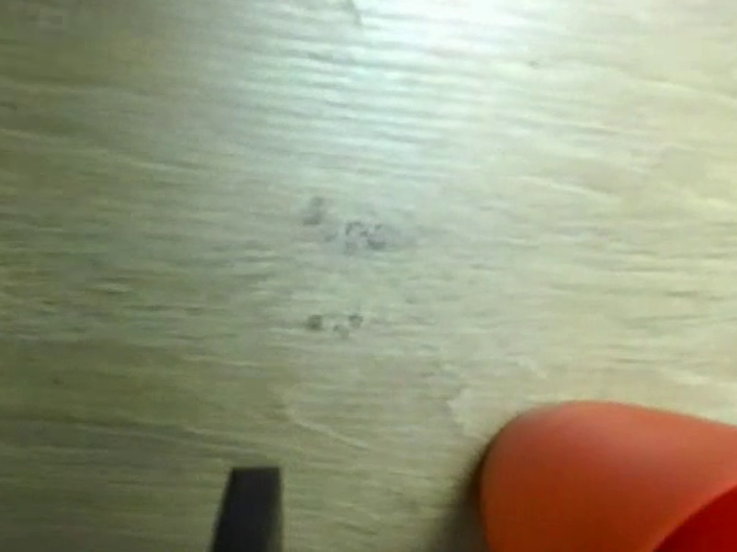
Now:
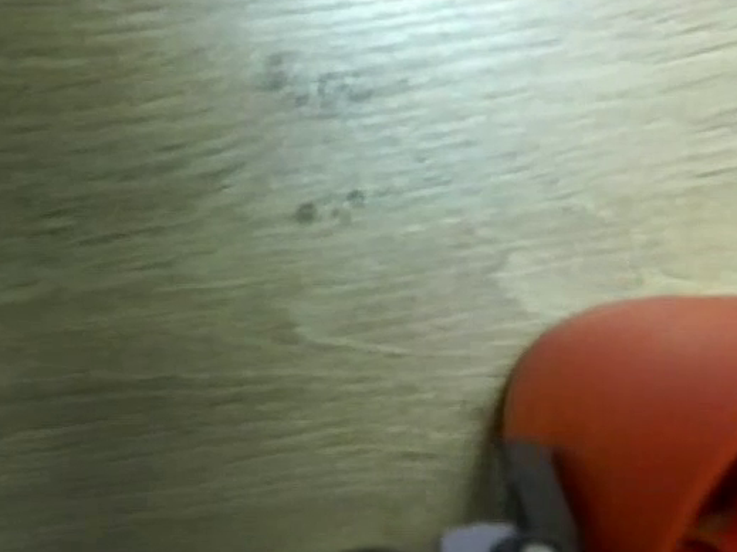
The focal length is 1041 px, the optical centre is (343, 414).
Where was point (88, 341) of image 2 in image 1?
[117, 385]
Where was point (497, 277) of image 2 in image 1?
[450, 404]
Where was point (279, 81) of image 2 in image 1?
[316, 219]
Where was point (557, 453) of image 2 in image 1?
moved
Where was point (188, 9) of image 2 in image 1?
[259, 148]
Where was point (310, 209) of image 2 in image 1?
[318, 320]
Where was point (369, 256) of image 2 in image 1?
[355, 367]
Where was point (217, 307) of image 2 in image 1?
[227, 380]
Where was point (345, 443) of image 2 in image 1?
[302, 509]
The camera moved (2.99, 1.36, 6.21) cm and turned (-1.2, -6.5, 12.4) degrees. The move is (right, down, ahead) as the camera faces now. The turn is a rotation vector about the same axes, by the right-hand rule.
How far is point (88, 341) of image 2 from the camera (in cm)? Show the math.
Match in image 1: (117, 385)
Lens distortion: small
Corrected for the turn = (117, 385) rotated by (1.2, 6.5, -12.4) degrees = (234, 400)
Shift in x = 234 - 88 = 146 px
Pixels from centre = 234 - 343 = -109 px
Depth = (focal length × move right - pixels from centre × move ahead) / shift = (1041 × 2.99 - (-109) × 6.21) / 146 = (3112.59 - (-676.89)) / 146 = 3789.48 / 146 = 26.0 cm
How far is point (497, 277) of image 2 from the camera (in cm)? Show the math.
Match in image 1: (450, 404)
Lens distortion: small
Corrected for the turn = (450, 404) rotated by (1.2, 6.5, -12.4) degrees = (563, 346)
Shift in y = 346 - 277 = 69 px
Pixels from centre = 346 - 414 = -68 px
Depth = (focal length × move down - pixels from centre × move ahead) / shift = (1041 × 1.36 - (-68) × 6.21) / 69 = (1415.76 - (-422.28)) / 69 = 1838.04 / 69 = 26.6 cm
